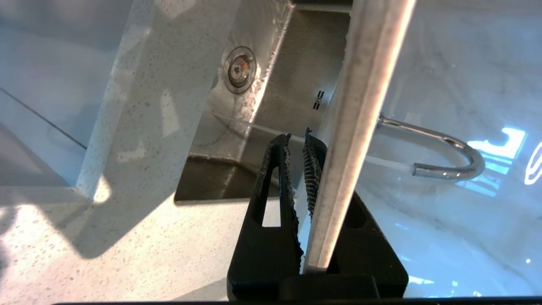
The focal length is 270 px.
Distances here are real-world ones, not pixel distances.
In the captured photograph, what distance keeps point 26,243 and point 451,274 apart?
75.4cm

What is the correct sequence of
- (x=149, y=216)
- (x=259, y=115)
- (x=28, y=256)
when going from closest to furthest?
(x=28, y=256)
(x=149, y=216)
(x=259, y=115)

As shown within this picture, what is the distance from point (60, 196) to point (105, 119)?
7.5 centimetres

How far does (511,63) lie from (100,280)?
0.866 metres

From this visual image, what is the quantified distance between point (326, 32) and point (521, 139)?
0.505m

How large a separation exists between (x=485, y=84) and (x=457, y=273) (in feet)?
1.438

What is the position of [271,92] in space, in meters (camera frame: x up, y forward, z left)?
(0.170, 0.767, 0.001)

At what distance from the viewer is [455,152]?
635mm

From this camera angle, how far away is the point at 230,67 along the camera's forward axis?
64.5cm

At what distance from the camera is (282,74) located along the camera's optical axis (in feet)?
2.482

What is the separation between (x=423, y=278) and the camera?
2.098ft

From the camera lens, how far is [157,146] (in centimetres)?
29.1

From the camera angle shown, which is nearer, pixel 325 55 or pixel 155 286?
pixel 155 286

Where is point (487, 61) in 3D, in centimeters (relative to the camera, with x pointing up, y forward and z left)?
(21.6, 62.9, -50.5)

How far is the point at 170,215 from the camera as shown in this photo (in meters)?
0.344

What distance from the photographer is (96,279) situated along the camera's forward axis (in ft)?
0.948

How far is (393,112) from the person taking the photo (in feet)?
2.313

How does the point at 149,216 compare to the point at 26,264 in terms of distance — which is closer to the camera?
the point at 26,264

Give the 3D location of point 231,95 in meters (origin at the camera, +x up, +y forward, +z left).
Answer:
(0.143, 0.674, 0.098)

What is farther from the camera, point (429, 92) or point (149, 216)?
point (429, 92)

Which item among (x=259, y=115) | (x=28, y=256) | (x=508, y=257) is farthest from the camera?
(x=259, y=115)

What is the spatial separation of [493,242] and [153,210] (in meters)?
0.683

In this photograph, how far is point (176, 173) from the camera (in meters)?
0.325
